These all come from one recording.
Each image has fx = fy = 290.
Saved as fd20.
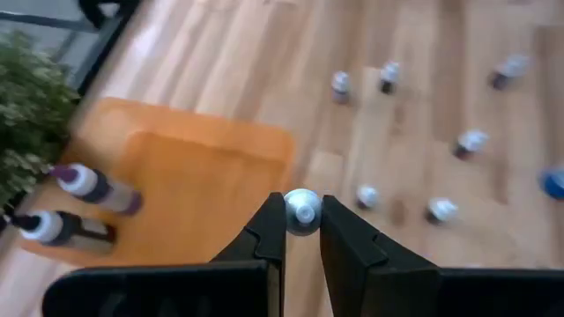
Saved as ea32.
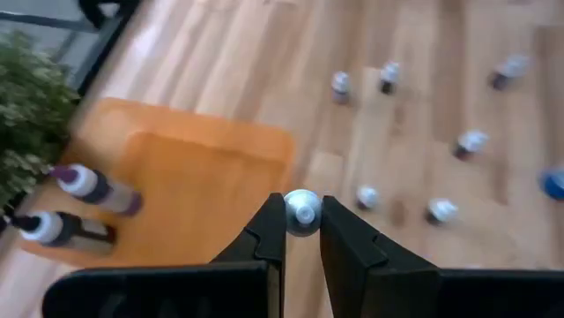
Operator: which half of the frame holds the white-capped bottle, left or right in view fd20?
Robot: Left
